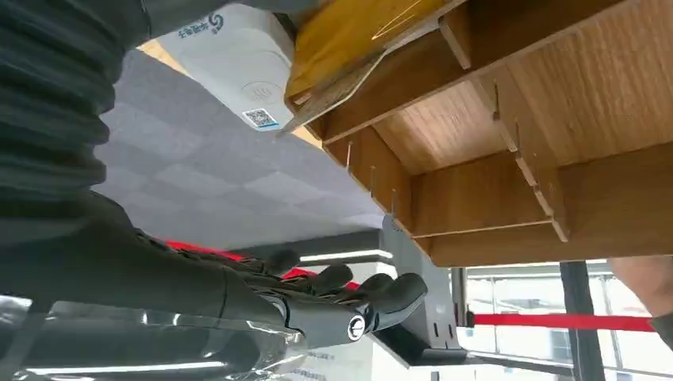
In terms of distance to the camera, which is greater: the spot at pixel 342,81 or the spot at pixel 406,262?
The spot at pixel 406,262
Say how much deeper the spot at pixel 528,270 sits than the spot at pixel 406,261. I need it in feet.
7.0 feet
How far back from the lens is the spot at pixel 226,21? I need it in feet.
0.7 feet
